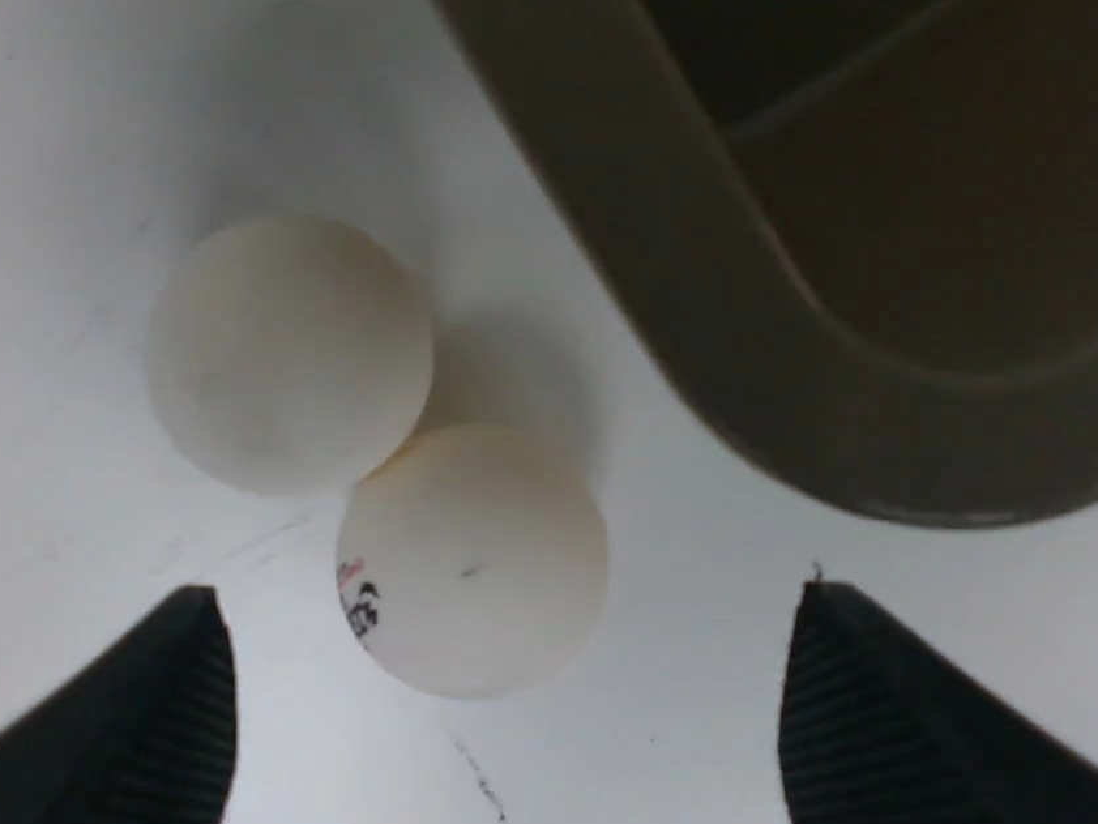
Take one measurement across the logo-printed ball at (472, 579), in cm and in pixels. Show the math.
Real size ≈ 3.9 cm
Edges: (472, 423), (472, 699)
Size in pixels = 699 - 423 = 276 px
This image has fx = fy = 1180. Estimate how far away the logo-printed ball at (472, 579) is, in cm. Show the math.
Depth = focal length * real size / size in pixels = 1180 * 3.9 / 276 = 16.7 cm
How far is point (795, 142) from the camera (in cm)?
17.9
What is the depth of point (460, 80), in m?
0.18
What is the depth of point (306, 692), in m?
0.19
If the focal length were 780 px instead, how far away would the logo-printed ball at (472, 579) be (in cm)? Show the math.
Depth = focal length * real size / size in pixels = 780 * 3.9 / 276 = 11.0 cm
